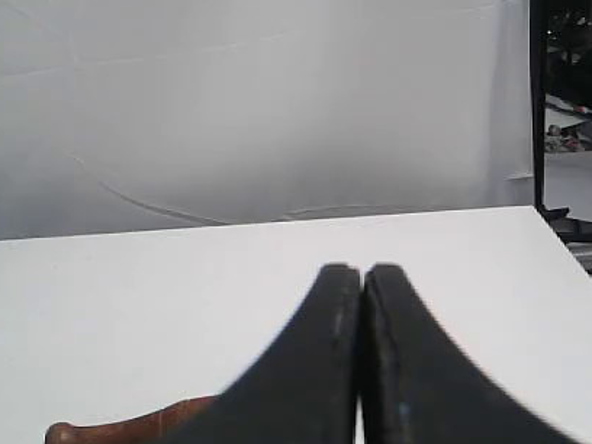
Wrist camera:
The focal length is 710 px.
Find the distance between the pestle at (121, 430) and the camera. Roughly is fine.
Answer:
approximately 44 centimeters
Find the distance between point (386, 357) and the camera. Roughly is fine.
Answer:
approximately 9 centimeters
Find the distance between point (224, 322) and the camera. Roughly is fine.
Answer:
approximately 58 centimeters
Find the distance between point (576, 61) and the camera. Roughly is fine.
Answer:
approximately 336 centimeters
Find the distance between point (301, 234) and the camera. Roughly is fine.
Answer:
approximately 72 centimeters
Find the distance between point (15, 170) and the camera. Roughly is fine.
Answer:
approximately 81 centimeters
